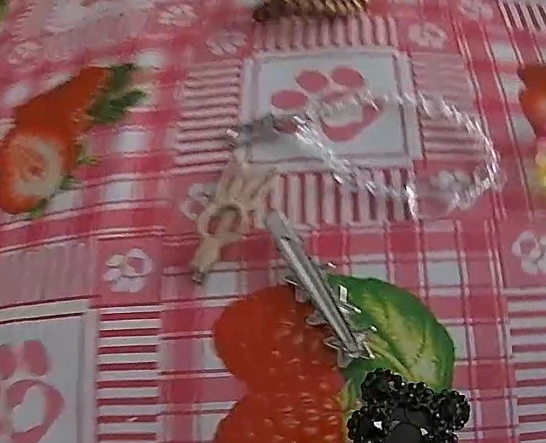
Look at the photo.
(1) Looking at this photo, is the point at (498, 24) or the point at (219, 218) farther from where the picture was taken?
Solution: The point at (498, 24).
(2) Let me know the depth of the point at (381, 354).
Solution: 171 mm.
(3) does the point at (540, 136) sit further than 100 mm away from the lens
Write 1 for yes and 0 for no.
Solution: 1
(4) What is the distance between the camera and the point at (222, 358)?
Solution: 178 mm.
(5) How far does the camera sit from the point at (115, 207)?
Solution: 214 mm.
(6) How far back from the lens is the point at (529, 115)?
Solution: 214 mm.
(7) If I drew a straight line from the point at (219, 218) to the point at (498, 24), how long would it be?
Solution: 176 mm.
